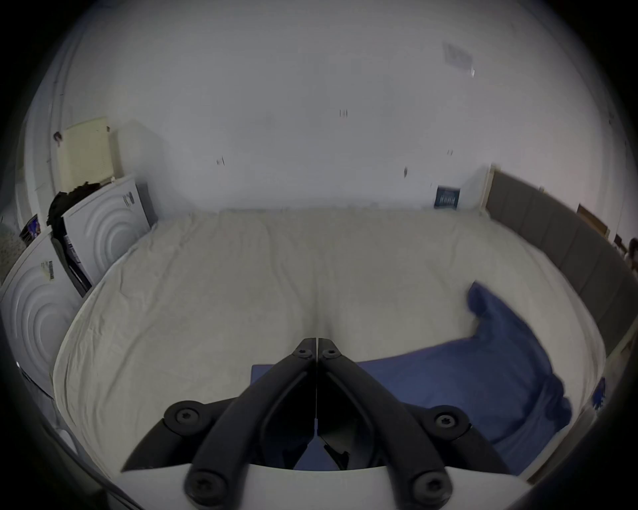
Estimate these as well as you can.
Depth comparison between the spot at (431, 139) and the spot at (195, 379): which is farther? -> the spot at (431, 139)
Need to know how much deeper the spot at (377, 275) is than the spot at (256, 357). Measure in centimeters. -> 17.2 cm
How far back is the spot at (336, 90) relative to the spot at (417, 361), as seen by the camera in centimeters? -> 37.4 cm
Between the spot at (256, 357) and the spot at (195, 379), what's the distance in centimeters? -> 12.5 cm
